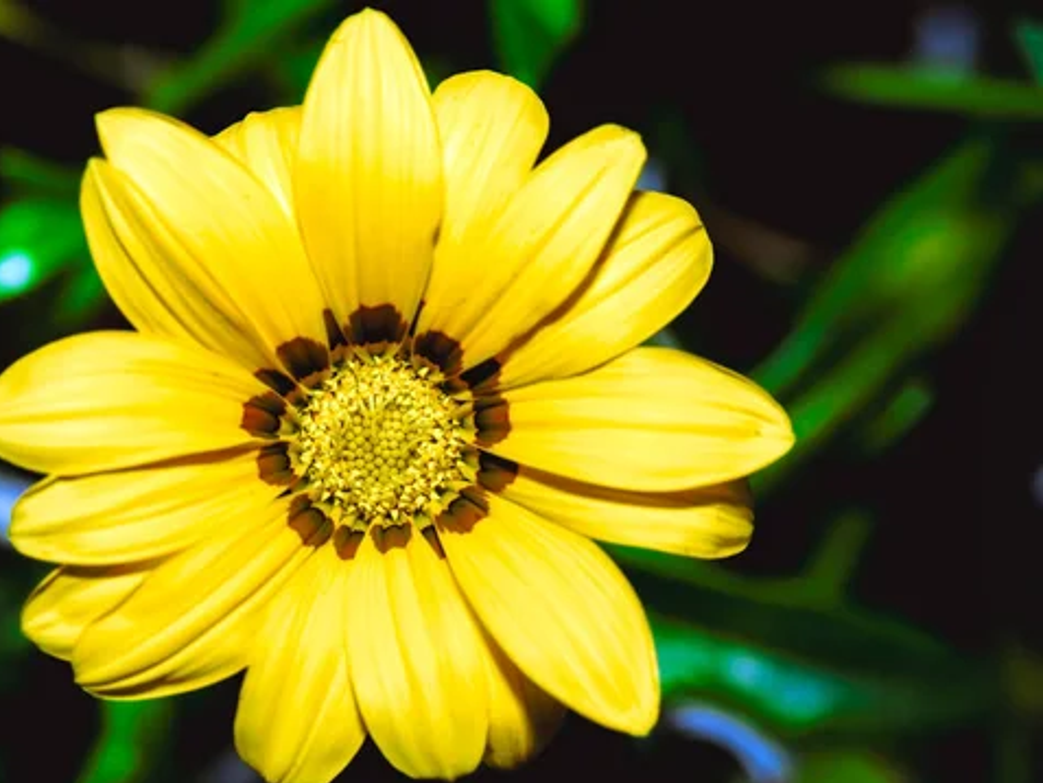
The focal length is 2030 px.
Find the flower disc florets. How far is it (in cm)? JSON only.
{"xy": [381, 442], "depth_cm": 19.8}
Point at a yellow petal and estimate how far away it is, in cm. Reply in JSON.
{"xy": [368, 171], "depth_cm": 17.4}
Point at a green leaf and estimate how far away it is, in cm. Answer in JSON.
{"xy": [893, 296], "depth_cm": 21.7}
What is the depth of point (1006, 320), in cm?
24.8
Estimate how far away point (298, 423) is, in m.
0.198
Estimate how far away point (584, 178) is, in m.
0.173
